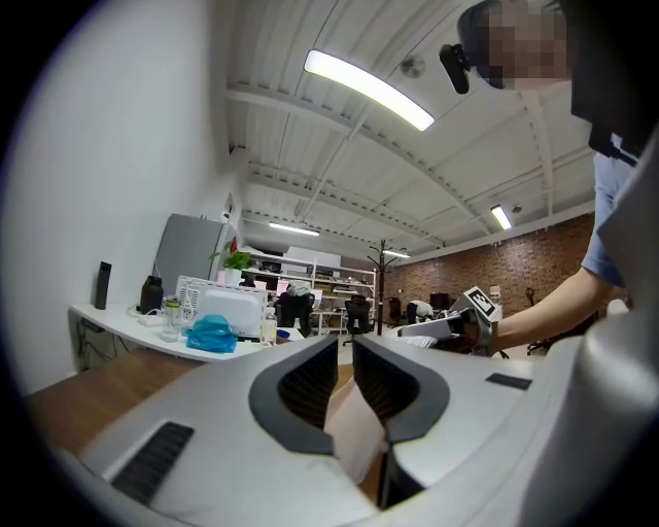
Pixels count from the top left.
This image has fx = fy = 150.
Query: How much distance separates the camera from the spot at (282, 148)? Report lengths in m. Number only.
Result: 1.795
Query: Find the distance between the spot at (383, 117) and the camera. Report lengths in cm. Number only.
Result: 130.4
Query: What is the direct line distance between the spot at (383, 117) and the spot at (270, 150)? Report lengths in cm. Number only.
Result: 152.9
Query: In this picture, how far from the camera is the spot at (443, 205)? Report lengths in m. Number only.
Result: 2.623
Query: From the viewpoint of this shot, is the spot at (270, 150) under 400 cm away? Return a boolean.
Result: true
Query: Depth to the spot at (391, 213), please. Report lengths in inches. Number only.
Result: 125.4
